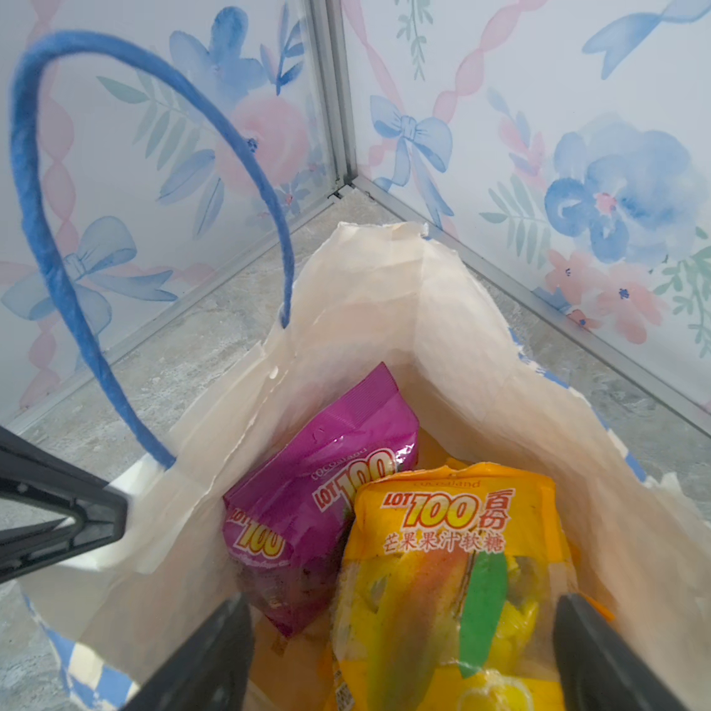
(1) Is the paper bag at 421,326 inside 50cm of the manipulator's finger tips?
Solution: yes
